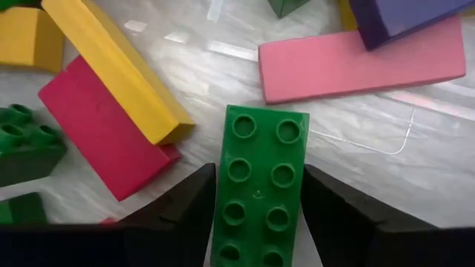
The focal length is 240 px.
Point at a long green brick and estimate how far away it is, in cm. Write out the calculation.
Position in the image: (260, 191)
Endpoints: (217, 185), (301, 194)
Size in pixels = sqrt((301 - 217)^2 + (194 - 185)^2) = 84 px
True size: about 3.2 cm
Distance = focal length * true size / size in pixels = 240 * 3.2 / 84 = 9.1 cm
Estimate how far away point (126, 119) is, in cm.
10.1
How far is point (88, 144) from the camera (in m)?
0.103
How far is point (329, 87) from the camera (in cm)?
9.4
